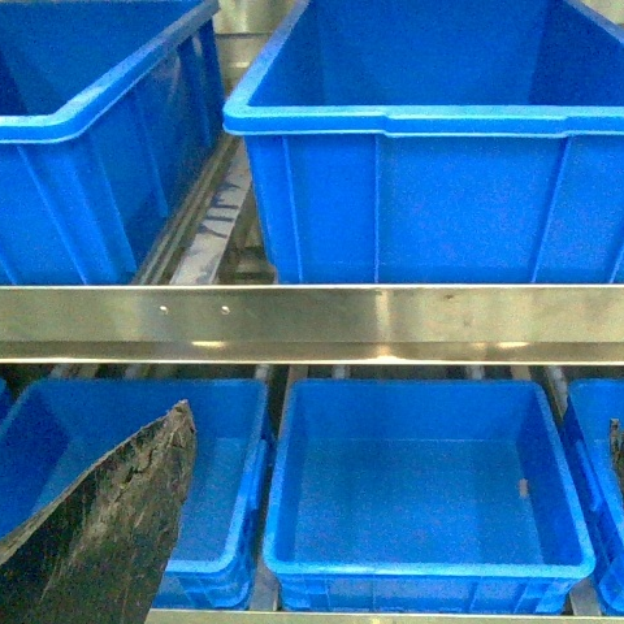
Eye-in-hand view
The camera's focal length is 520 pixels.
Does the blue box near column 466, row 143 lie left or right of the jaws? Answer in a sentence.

Compared with the jaws, the blue box near column 466, row 143 is off to the right.

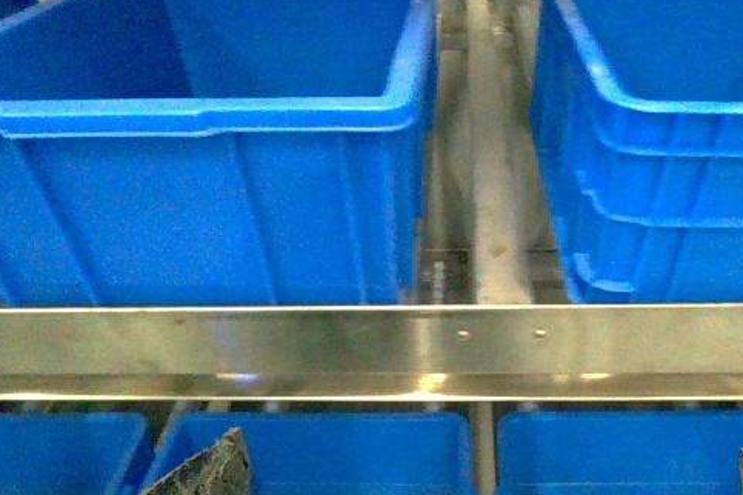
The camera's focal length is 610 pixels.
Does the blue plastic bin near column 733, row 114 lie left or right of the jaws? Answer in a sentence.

Compared with the jaws, the blue plastic bin near column 733, row 114 is off to the right.

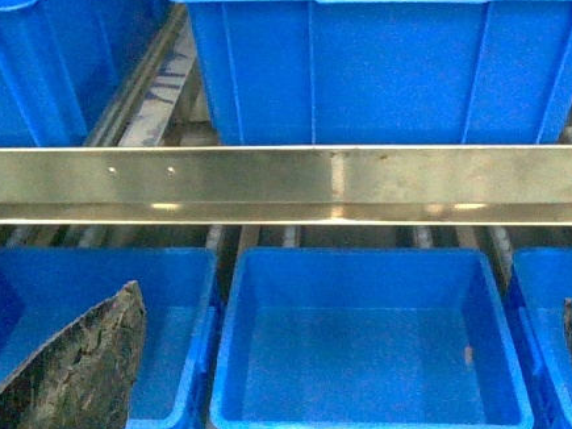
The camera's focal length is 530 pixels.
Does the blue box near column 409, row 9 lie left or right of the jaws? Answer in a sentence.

Compared with the jaws, the blue box near column 409, row 9 is off to the right.

